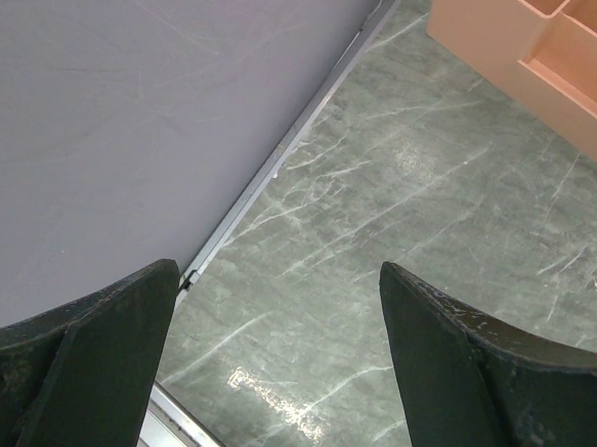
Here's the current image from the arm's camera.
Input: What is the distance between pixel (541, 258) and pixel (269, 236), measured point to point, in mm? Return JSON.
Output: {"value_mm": 207}
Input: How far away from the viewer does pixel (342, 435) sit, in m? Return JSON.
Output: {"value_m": 0.300}
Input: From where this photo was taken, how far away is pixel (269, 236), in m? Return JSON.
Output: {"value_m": 0.334}
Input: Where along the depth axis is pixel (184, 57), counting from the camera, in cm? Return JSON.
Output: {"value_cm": 21.1}
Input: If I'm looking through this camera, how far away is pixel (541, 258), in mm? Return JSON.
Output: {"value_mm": 297}
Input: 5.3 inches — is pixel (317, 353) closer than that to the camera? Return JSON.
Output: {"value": false}
